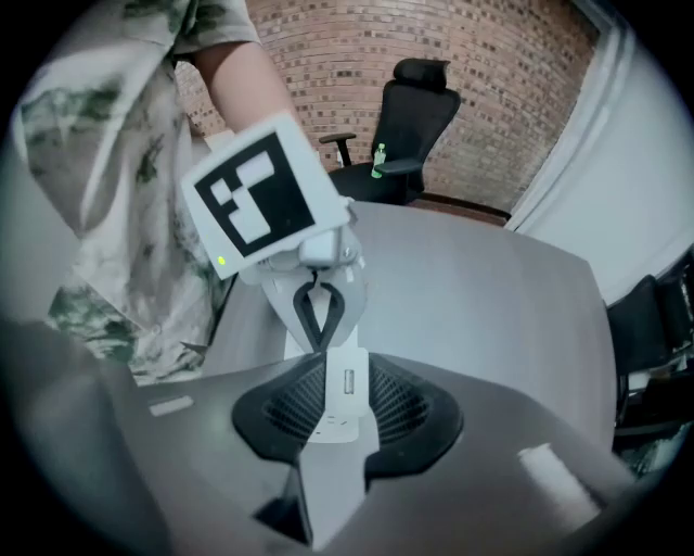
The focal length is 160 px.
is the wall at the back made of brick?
yes, it is
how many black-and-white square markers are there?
just one
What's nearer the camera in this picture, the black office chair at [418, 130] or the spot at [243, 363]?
the spot at [243, 363]
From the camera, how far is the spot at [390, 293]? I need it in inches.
~8.8in
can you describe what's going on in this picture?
it's a fisheye view of a grey table in a room with a brick wall, with a gripper's black ribbed fingers at the bottom. a person in a patterned outfit stands on the left, by another gripper-like device with a black-and-white square marker on it. there's a black chair with a bottle on it in the background.
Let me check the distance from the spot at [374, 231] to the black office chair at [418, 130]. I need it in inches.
~25.8in
